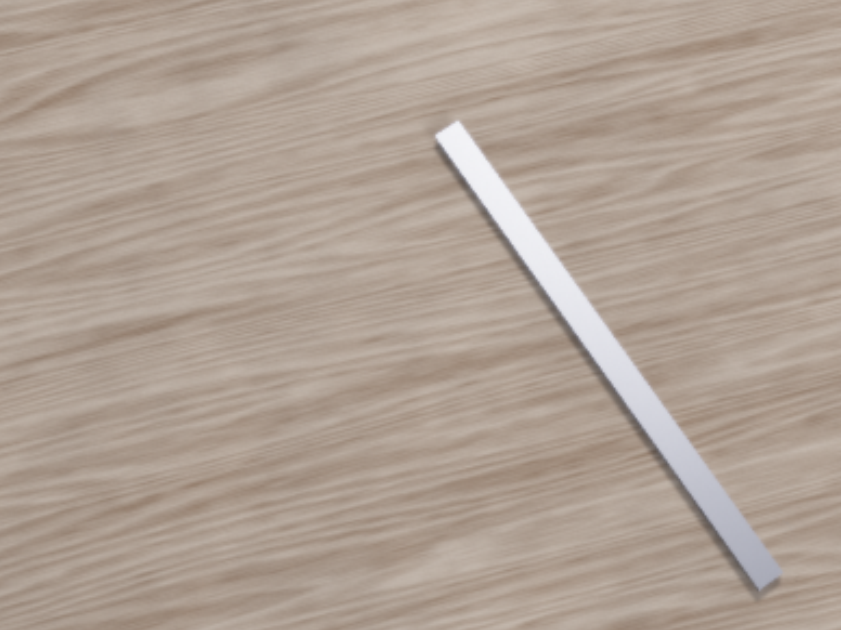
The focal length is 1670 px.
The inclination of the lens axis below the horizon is 74°.
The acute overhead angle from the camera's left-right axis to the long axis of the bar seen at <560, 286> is 57°.
